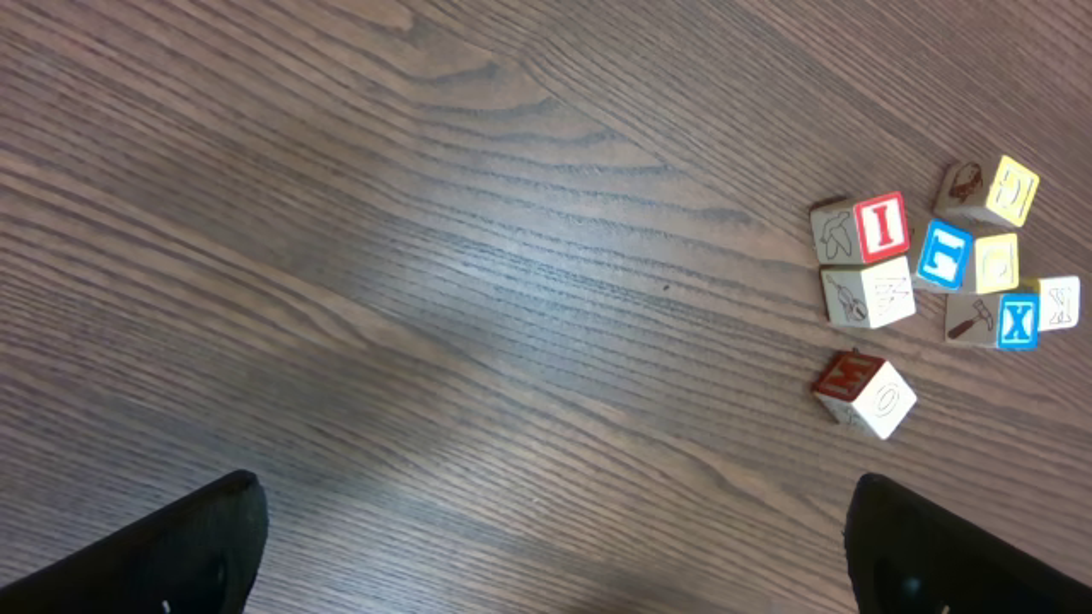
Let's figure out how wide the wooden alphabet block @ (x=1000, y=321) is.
It measures about 29 mm.
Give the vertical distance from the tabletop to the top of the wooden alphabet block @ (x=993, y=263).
Its top is 32 mm up.
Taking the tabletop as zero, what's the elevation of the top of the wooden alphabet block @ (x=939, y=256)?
It reaches 32 mm.
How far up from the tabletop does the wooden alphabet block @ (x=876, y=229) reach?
It stands 31 mm high.
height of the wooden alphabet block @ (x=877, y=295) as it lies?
I'd say 31 mm.
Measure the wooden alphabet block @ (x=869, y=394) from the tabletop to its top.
Its top is 31 mm up.
